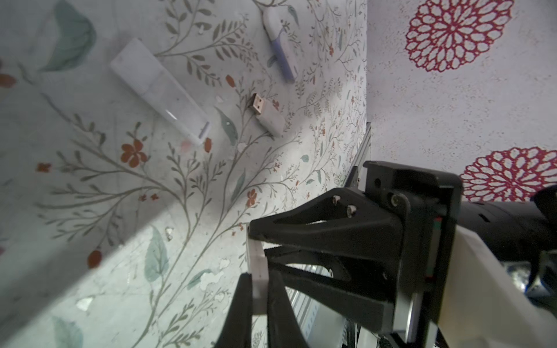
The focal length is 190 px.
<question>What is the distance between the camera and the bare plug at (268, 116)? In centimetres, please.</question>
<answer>17.9 centimetres</answer>
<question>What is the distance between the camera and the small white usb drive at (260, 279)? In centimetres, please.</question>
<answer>8.5 centimetres</answer>
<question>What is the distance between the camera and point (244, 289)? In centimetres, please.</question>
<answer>8.0 centimetres</answer>
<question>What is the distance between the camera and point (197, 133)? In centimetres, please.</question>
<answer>12.3 centimetres</answer>
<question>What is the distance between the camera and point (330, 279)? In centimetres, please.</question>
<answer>11.4 centimetres</answer>
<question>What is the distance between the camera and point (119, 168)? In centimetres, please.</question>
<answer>9.2 centimetres</answer>
